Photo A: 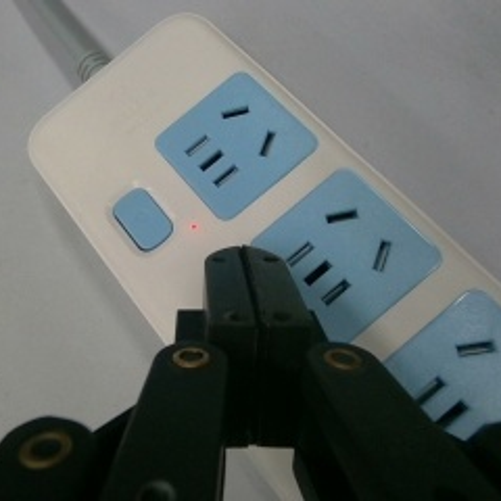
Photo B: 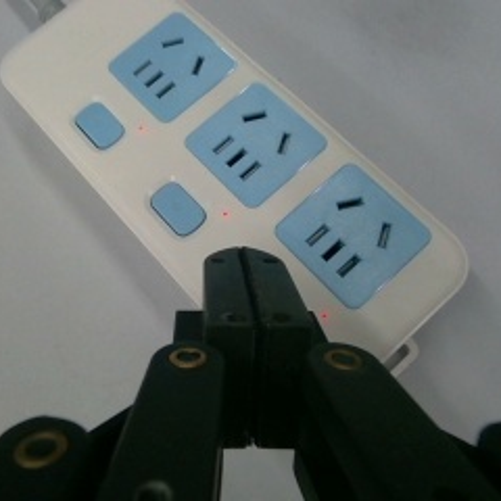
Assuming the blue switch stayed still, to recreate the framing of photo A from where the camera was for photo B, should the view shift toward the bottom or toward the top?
toward the top

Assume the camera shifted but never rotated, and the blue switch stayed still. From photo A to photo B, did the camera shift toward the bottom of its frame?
yes

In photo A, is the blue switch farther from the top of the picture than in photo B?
yes

